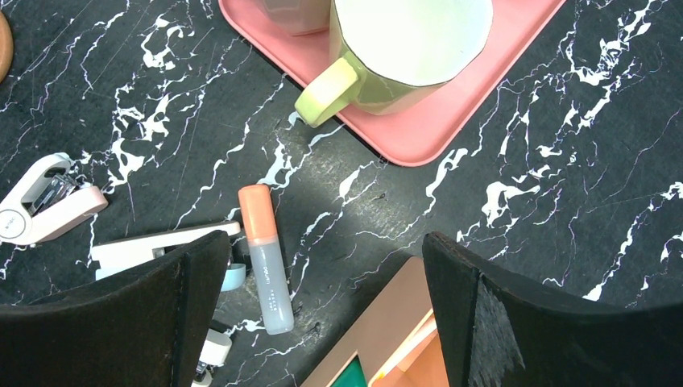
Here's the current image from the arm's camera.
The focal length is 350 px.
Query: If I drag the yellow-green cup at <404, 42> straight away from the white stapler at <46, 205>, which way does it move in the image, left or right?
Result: right
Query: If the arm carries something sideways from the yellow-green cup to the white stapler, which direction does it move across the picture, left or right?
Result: left
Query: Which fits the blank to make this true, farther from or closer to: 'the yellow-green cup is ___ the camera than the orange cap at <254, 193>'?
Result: closer to
